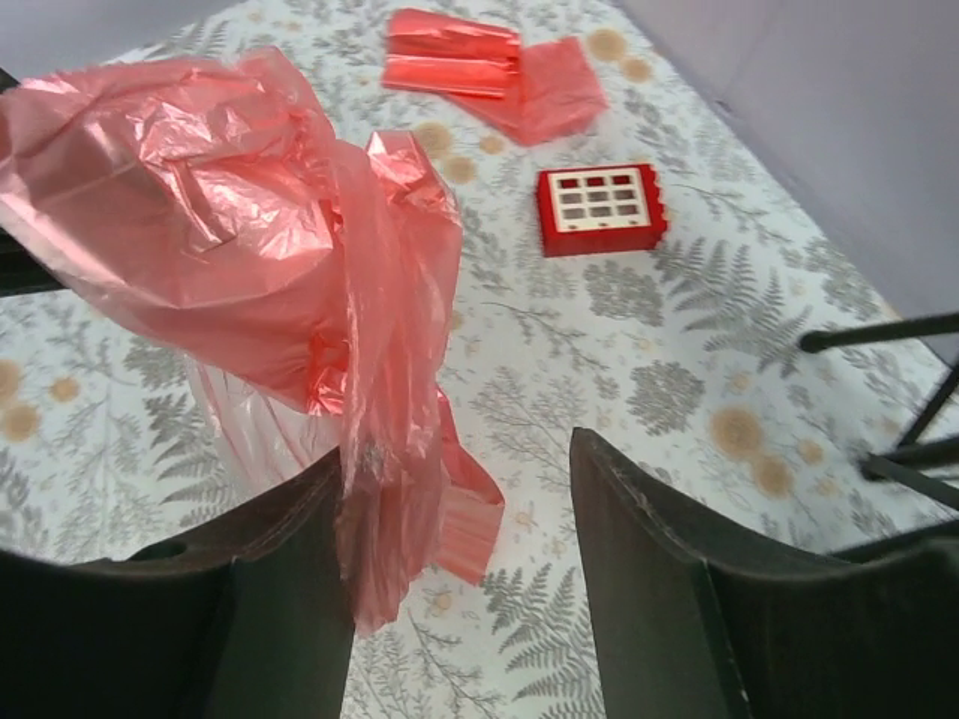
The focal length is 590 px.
- Compute the real length of the small red box. A rough figure will do.
- I'd guess 4 inches.
- What's the z-distance of the small red box from the camera? A rough figure will do.
- Approximately 19 inches.
- How wide do my fingers need to spread to hold the small red box? A rough figure will do.
- Approximately 3 inches.
